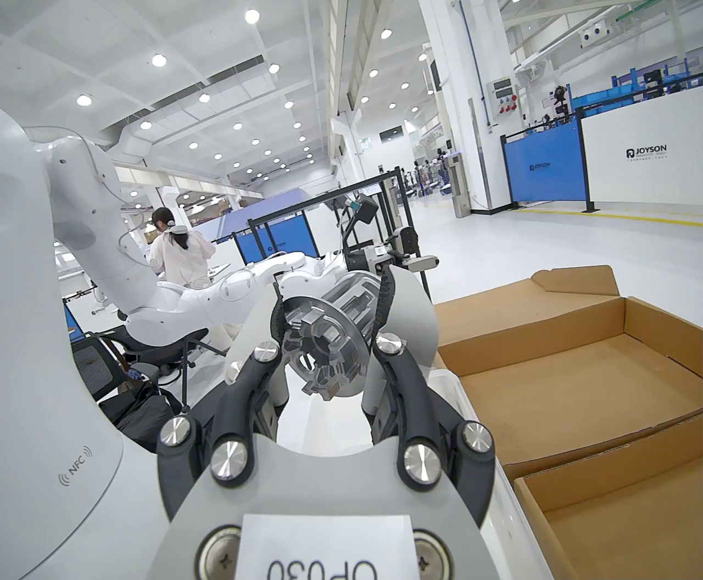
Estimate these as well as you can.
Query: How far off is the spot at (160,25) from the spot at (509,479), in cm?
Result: 483.9
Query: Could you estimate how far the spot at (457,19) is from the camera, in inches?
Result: 121.5
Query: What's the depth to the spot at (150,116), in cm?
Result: 449.9
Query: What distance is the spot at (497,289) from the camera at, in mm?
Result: 651
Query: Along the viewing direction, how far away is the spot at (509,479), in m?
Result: 0.241
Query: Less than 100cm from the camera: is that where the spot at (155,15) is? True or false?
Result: False.
